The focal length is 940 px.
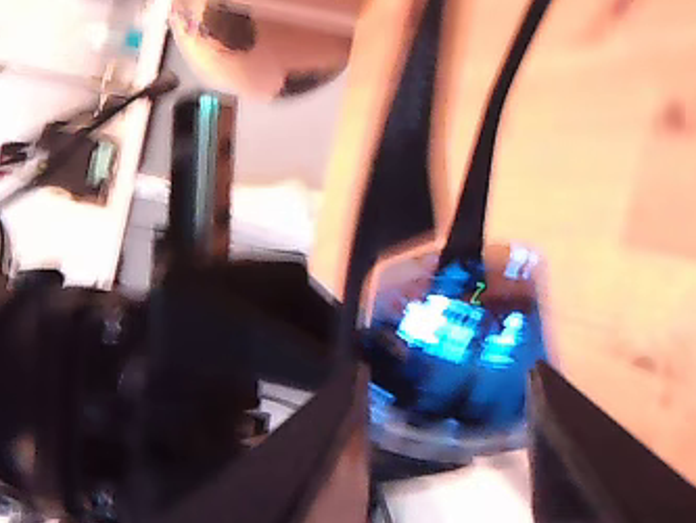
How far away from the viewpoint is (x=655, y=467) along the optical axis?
0.325ft

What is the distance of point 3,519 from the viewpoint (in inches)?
11.25

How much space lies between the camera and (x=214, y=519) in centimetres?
9.2

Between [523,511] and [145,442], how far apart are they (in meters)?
0.223

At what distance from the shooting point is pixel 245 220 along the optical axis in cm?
215.6

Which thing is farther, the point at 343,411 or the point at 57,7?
the point at 57,7

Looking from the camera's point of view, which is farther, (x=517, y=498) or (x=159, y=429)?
(x=517, y=498)

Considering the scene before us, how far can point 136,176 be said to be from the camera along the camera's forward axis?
7.356ft

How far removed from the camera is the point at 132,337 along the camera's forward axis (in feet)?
0.865

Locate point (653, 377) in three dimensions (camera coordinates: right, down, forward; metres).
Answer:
(0.116, 0.044, 0.357)

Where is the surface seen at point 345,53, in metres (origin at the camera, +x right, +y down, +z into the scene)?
(-0.003, -0.259, 1.166)

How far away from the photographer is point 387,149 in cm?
75.2

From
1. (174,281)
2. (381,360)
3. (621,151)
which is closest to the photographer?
(381,360)

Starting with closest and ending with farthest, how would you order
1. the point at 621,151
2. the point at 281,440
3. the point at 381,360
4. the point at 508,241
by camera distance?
1. the point at 281,440
2. the point at 381,360
3. the point at 621,151
4. the point at 508,241

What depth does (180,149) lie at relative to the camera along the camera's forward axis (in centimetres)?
27.3

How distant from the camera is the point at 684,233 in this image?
1.158 feet

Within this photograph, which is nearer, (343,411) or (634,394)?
(343,411)

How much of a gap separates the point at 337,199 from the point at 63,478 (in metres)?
0.620

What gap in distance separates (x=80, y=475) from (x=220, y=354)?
5.7 centimetres

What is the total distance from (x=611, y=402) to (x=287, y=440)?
29.8 centimetres

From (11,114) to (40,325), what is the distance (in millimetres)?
2386

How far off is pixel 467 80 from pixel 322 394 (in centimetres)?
51.1

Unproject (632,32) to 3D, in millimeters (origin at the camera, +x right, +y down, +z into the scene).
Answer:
(130, -105, 418)
